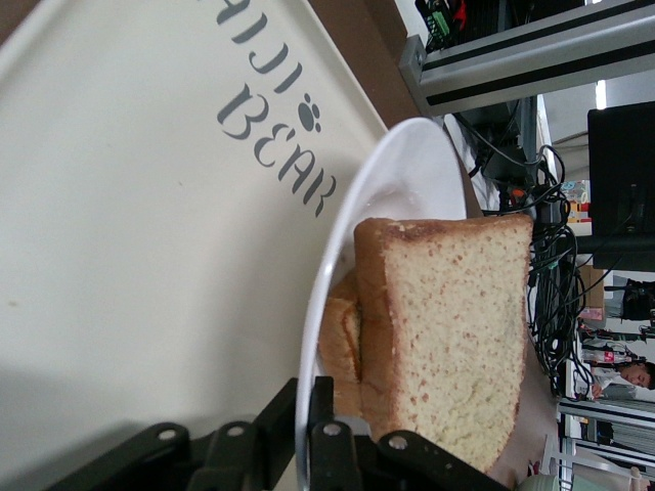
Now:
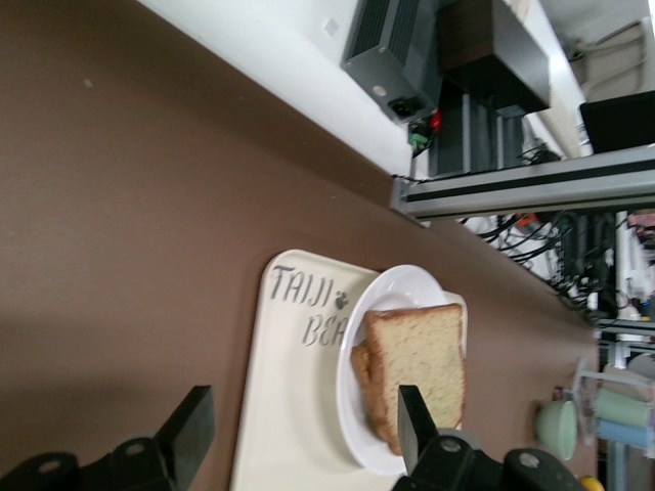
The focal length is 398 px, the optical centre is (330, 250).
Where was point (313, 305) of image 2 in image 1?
[258, 72]
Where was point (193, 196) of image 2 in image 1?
out of view
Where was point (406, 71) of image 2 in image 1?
out of view
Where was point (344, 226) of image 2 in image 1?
[335, 16]
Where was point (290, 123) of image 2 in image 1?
out of view
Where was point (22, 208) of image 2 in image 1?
out of view
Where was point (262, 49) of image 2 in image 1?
out of view
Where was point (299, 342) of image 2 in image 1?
[209, 111]
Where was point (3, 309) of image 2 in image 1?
out of view
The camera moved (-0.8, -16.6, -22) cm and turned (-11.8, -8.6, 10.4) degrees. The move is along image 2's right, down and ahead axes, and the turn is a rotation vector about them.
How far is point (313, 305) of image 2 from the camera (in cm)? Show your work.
Match in image 1: (258, 72)
Lens distortion: small
Corrected for the turn = (258, 72) rotated by (11.8, 8.6, -10.4) degrees = (272, -19)
Parallax in y = -19 − 305 = -324 px
Pixels from centre = -19 − 250 = -269 px
Depth = (focal length × move down − pixels from centre × move ahead) / parallax = (398 × (-16.6) − (-269) × (-22)) / (-324) = (-6606.8 − 5918) / (-324) = -12524.8 / (-324) = 38.7 cm
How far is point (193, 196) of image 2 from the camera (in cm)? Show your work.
Match in image 1: out of view, so can't triangulate
Estimated depth ≈ 30.5 cm
